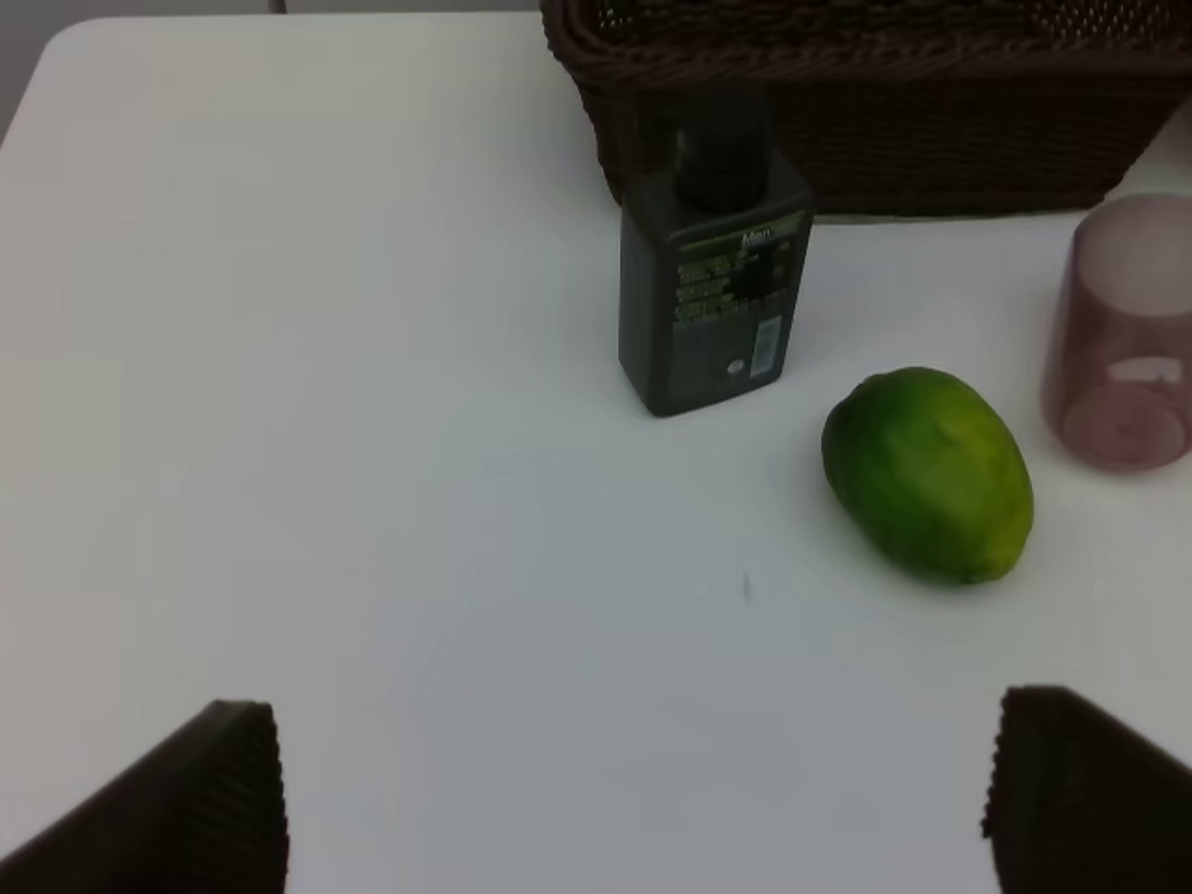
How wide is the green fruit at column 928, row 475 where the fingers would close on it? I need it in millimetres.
51 mm

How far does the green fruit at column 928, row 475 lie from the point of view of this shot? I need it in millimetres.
329 mm

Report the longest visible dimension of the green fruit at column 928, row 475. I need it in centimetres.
7.2 cm

